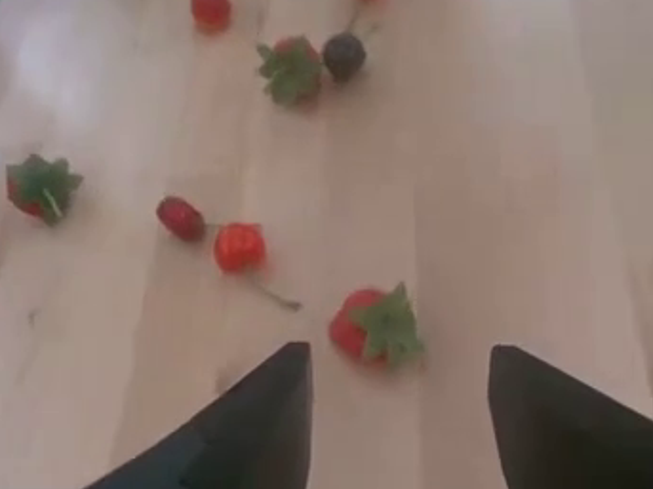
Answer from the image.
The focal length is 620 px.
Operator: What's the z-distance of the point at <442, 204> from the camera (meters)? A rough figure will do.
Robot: 0.31 m
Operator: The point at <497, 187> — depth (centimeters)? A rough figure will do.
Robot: 31 cm
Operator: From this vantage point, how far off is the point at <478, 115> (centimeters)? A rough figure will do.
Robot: 33 cm
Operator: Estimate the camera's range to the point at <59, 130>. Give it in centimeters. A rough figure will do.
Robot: 40 cm
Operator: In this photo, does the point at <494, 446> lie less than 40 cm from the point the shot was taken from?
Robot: yes
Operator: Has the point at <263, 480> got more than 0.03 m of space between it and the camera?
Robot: yes
